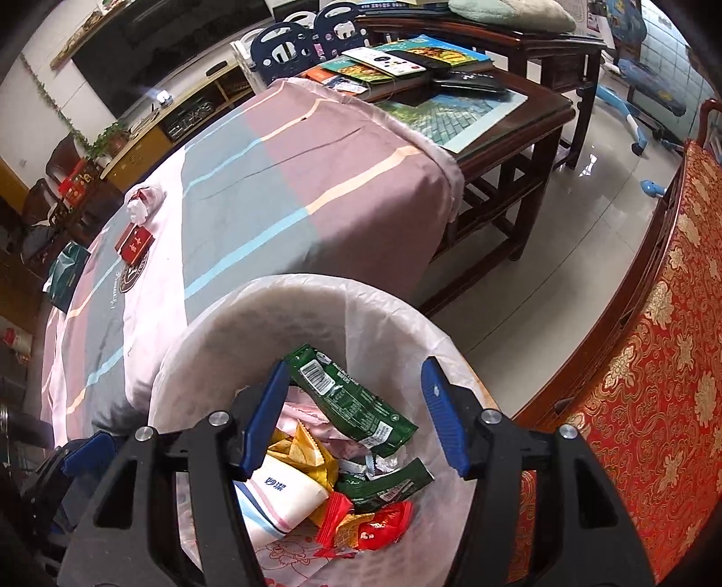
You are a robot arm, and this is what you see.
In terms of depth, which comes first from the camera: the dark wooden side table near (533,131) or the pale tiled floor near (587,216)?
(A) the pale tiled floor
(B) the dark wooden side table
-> (B) the dark wooden side table
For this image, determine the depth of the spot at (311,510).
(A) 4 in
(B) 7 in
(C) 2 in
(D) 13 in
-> (B) 7 in
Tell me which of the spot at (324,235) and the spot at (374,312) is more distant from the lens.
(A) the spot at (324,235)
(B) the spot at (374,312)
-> (A) the spot at (324,235)
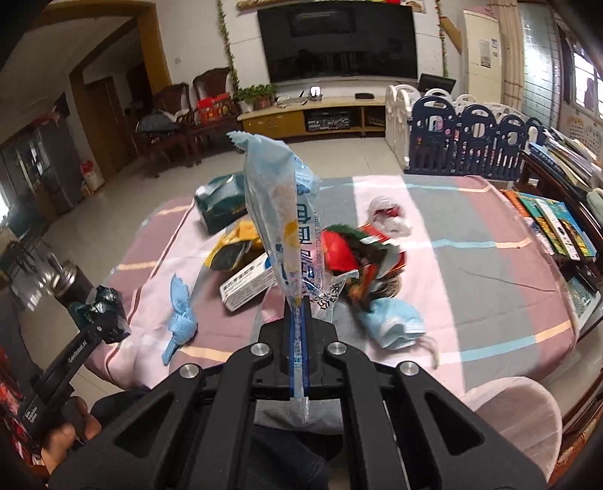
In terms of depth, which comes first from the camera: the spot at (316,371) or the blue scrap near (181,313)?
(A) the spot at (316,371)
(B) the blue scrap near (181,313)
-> (A) the spot at (316,371)
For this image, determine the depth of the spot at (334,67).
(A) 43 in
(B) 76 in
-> (B) 76 in
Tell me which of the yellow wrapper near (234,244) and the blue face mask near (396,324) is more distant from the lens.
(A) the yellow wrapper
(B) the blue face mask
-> (A) the yellow wrapper
